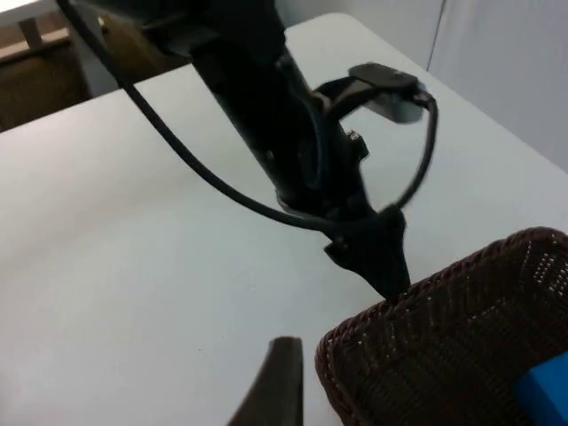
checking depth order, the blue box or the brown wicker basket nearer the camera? The blue box.
